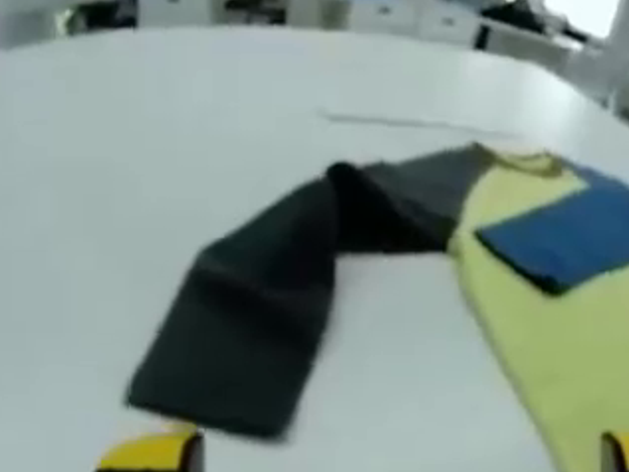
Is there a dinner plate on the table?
No, there isn't.
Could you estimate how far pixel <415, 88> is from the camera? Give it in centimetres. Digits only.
65.5
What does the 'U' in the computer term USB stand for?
Universal
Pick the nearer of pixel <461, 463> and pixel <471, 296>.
pixel <461, 463>
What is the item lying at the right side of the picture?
It is a long-sleeved shirt laid out on a white surface.
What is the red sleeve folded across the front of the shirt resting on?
The sleeve folded across the front is blue, not red, and it rests on the shirt's yellow body.
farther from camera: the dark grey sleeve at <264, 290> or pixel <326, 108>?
pixel <326, 108>
